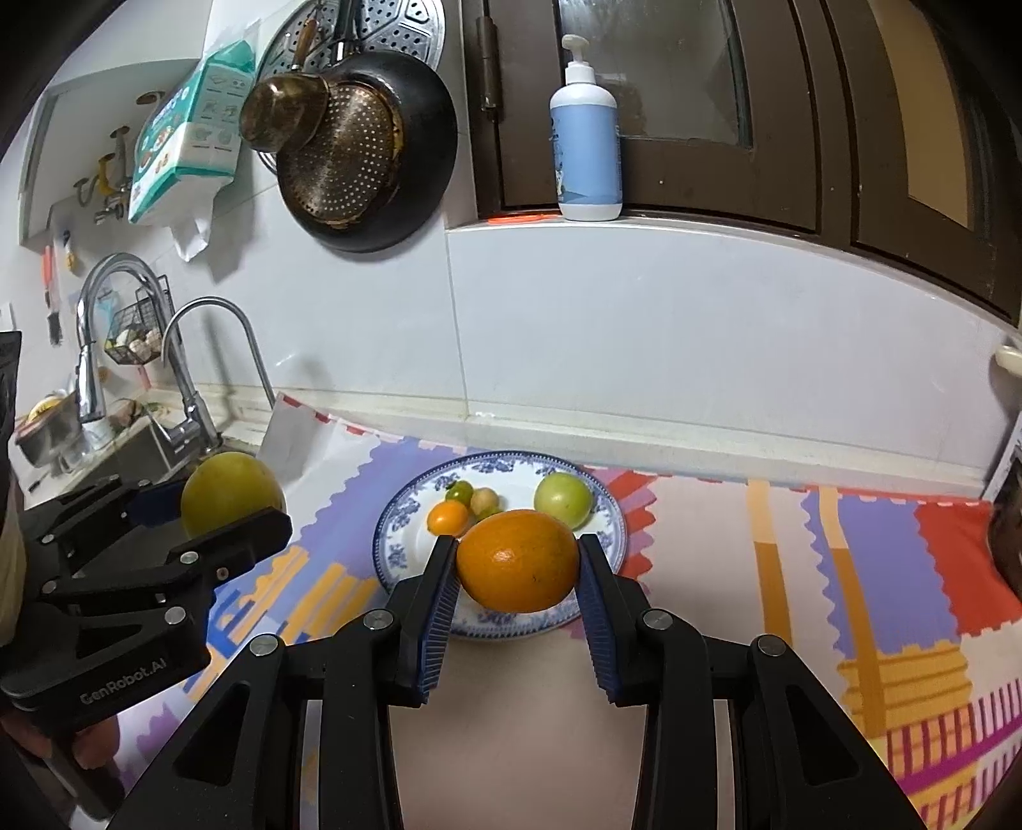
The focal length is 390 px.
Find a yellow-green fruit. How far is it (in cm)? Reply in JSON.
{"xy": [232, 485], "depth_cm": 12.2}
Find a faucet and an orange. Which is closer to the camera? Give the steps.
Faucet: pixel (197, 424), depth ~ 50.2 cm
Orange: pixel (519, 557), depth ~ 9.9 cm
Comparison: 9.9 < 50.2
Closer to the camera: orange
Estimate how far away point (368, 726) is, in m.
0.04
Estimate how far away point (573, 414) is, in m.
0.40
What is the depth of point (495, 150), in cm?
33.0
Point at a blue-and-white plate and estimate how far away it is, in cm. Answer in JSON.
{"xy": [402, 543], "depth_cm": 32.6}
